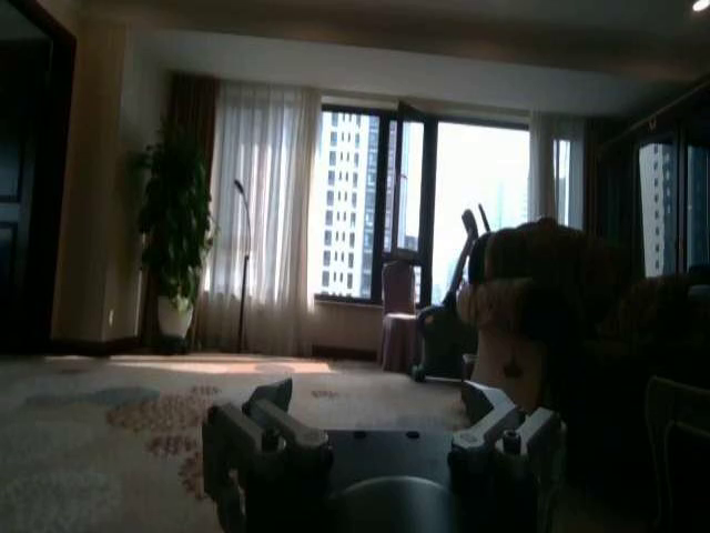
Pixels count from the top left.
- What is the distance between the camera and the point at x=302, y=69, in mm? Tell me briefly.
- The z-distance from the camera to the point at x=302, y=69 is 3625 mm.
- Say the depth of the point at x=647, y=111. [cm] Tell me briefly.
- In camera coordinates, the point at x=647, y=111 has a depth of 371.4 cm.
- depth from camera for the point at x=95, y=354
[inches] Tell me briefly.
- The camera sees the point at x=95, y=354 at a depth of 116.8 in.
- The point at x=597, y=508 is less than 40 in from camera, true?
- no
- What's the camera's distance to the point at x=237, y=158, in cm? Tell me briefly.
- The point at x=237, y=158 appears at a camera distance of 406.0 cm.
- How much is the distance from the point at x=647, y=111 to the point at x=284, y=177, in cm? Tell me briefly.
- Measured in 3D, the distance from the point at x=647, y=111 to the point at x=284, y=177 is 387.9 cm.
